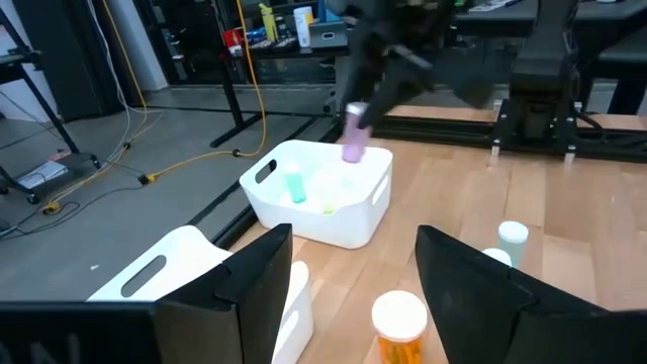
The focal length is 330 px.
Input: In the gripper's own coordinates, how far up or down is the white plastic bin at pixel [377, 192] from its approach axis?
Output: down 102 mm
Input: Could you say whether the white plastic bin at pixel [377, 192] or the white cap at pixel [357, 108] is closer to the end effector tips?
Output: white cap
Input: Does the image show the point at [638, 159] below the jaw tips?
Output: no
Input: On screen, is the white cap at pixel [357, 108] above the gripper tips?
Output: yes
